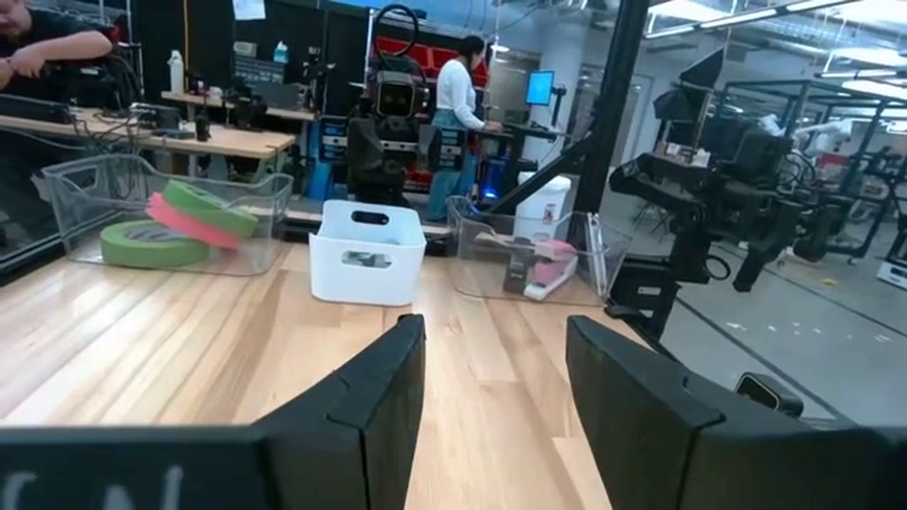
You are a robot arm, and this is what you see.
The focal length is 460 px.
1. Please state how far the small white bin seen at (366, 247) has to travel left/right, up/down and forward/back, in directions relative to the camera, to get to the red-pink roll seen at (165, 214). Use m.
Left: 0.263 m, then up: 0.042 m, then forward: 0.045 m
2. Horizontally, relative to the small white bin seen at (366, 247), is the green tape roll seen at (143, 245) left or right in the picture?
Left
3. Is the green tape roll seen at (143, 245) narrower than a width of 0.1 m? True or false?
True
